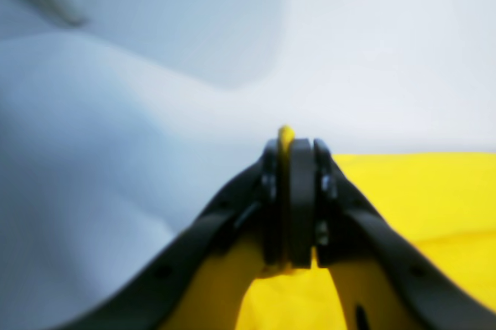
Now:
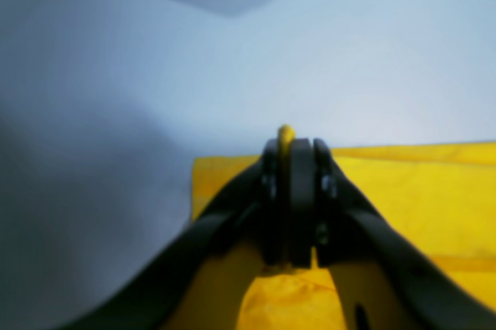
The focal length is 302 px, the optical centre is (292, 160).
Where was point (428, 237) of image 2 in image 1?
hidden
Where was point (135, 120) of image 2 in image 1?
[136, 181]
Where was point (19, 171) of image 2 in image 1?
[14, 228]
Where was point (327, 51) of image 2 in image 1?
[327, 122]
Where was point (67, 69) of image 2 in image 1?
[70, 126]
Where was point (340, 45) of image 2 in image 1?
[340, 116]
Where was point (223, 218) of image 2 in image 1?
on the gripper
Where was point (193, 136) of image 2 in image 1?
[193, 201]
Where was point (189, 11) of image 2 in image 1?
[195, 75]
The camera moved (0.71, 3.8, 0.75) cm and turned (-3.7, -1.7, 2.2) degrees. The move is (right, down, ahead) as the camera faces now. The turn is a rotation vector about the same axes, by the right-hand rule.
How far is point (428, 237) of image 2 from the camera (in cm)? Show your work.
Same point in image 1: hidden, so can't triangulate
Estimated depth: about 19.6 cm
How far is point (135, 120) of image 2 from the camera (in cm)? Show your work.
Same point in image 1: (136, 181)
Lens distortion: small
With the camera's turn undone = (136, 181) rotated by (3.7, 1.7, -2.2) degrees = (148, 167)
Parallax in y = 167 - 120 = 47 px
Pixels from centre = 167 - 160 = 7 px
Depth = (focal length * move down - pixels from centre * move ahead) / parallax = (302 * 3.8 - 7 * 0.75) / 47 = (1147.6 - 5.25) / 47 = 1142.35 / 47 = 24.3 cm
